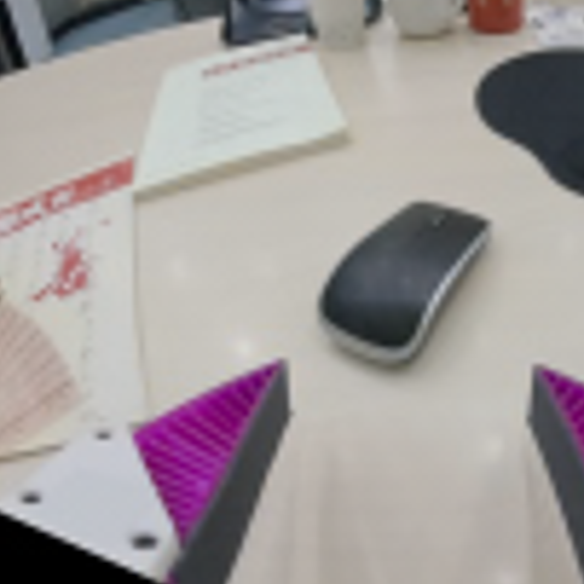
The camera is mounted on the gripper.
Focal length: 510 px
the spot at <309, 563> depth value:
19 cm
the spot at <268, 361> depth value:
26 cm
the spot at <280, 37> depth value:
55 cm
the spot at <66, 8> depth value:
445 cm
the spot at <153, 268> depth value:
34 cm
